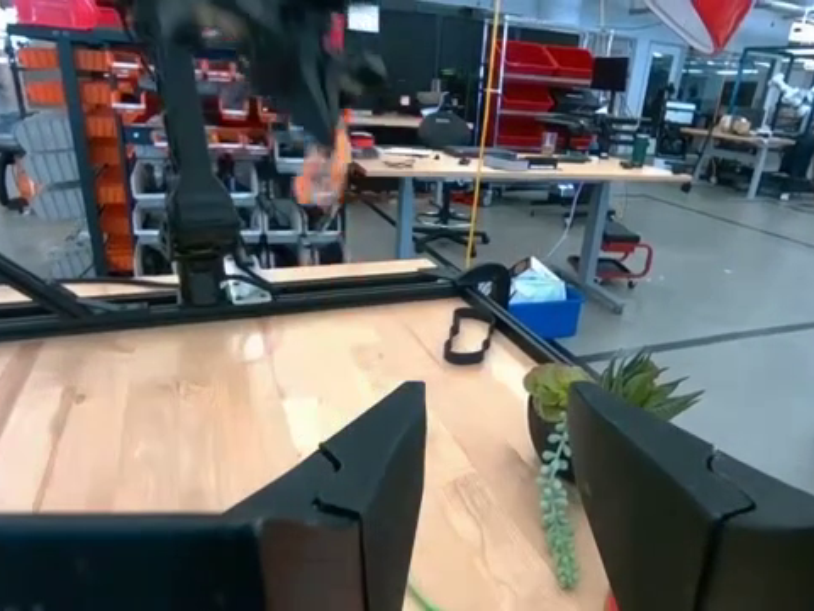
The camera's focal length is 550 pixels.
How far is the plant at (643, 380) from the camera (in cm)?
40.9
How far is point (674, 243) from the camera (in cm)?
425.7
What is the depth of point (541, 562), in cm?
38.4
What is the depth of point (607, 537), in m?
0.09
